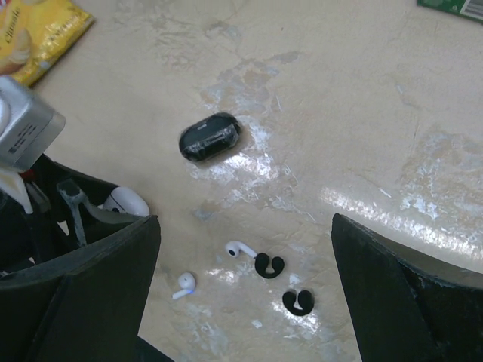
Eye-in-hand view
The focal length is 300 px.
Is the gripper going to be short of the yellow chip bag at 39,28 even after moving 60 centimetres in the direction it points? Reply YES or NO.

NO.

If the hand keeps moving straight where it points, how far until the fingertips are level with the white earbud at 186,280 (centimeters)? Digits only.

3.1

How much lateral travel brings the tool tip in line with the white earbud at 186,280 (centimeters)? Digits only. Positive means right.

-5.7

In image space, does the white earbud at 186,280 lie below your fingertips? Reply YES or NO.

YES.

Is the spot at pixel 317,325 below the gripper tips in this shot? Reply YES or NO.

YES.

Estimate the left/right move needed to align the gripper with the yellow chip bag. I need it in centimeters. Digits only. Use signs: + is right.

-28.2

